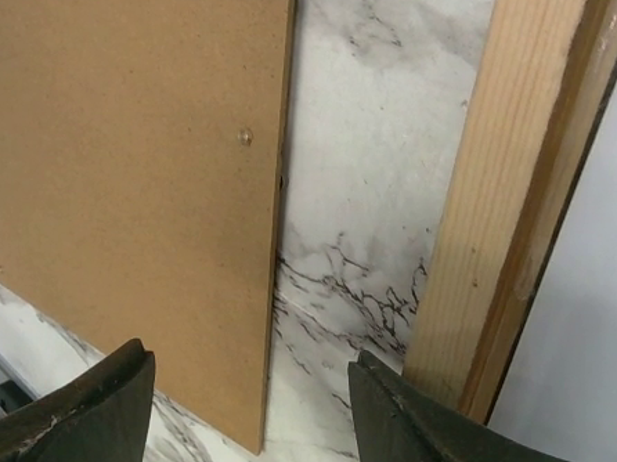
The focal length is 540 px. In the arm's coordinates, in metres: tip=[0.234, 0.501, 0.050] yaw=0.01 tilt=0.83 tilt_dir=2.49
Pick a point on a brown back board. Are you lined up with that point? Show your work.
Brown back board: at (86, 103)
Where the gripper would land if lowered vertically: (317, 324)
Error right in the picture ≈ -0.105 m
Error up in the picture ≈ 0.064 m
Picture right, in the arm's axes = (cos(yaw), sin(yaw)) = (cos(0.01), sin(0.01)) = (1.000, 0.010)
Picture up, in the arm's axes = (-sin(yaw), cos(yaw)) = (-0.010, 1.000)
Move = error right × picture right + error up × picture up = -0.105 × (1.000, 0.010) + 0.064 × (-0.010, 1.000) = (-0.106, 0.063) m
Target = tip + move = (0.234, 0.501) + (-0.106, 0.063) = (0.128, 0.564) m
Distance to move = √((-0.106)² + 0.063²) = 0.123 m
Lined up (within 0.02 m)? 0.123 ≥ 0.02, so no
